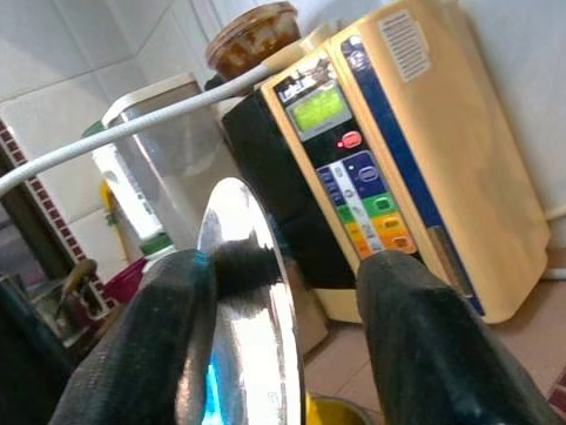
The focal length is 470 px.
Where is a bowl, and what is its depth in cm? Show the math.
Location: (263, 29)
Edge pixels: (208, 65), (295, 11)
Size in pixels = √((295 - 208)² + (65 - 11)²) = 102 px
Real size ≈ 11.4 cm
Depth = focal length · real size / size in pixels = 470 · 11.4 / 102 = 52.5 cm
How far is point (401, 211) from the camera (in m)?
0.401
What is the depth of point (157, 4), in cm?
81.8
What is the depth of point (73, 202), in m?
0.878
